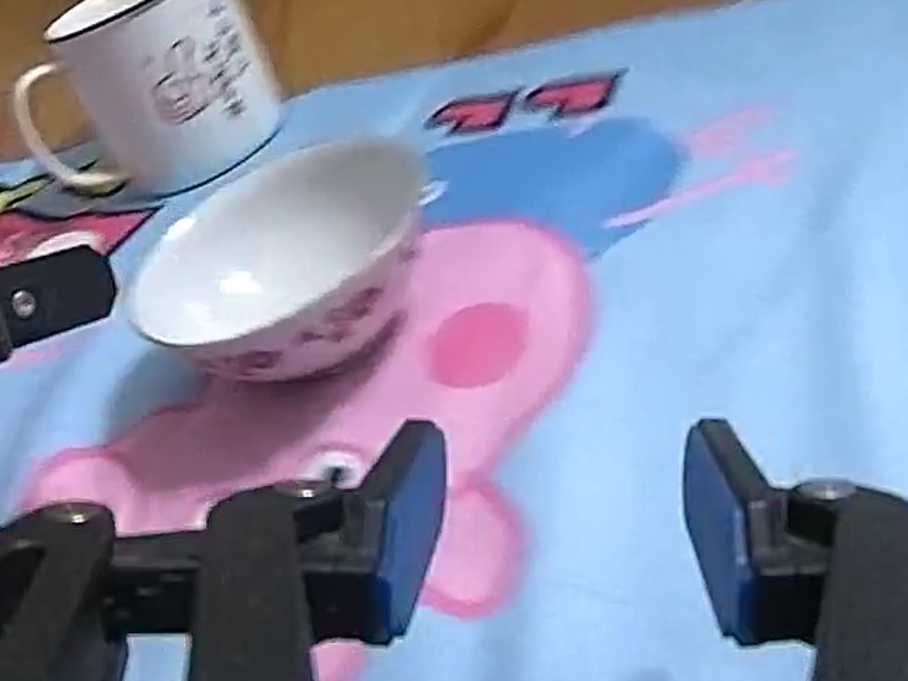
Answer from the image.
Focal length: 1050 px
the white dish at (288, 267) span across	84 mm
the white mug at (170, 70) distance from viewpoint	421 mm
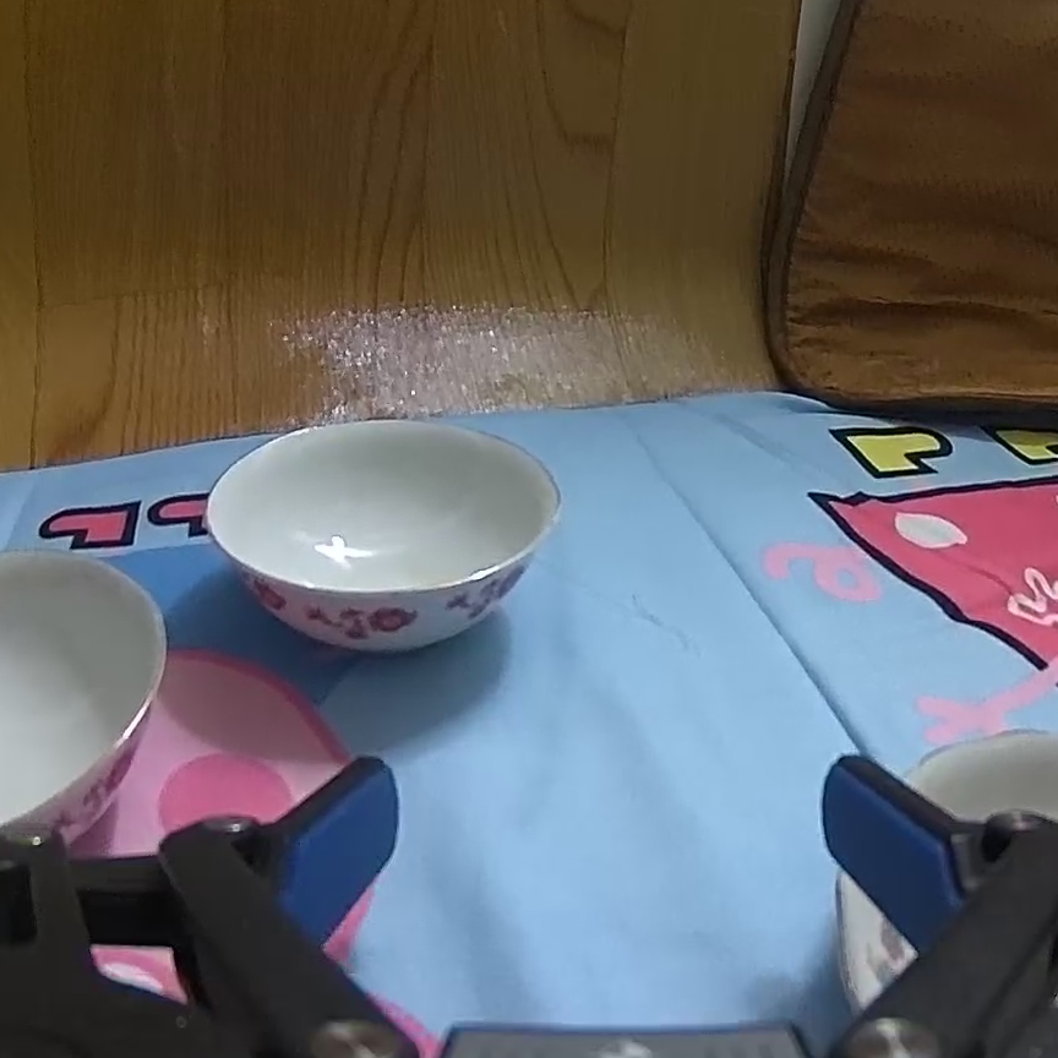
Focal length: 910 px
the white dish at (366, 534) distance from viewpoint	260 mm
